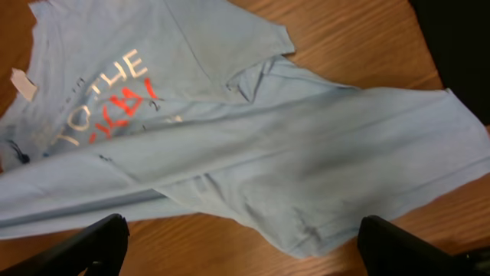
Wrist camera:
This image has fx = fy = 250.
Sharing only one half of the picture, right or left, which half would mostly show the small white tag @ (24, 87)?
left
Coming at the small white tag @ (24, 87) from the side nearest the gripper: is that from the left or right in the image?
right
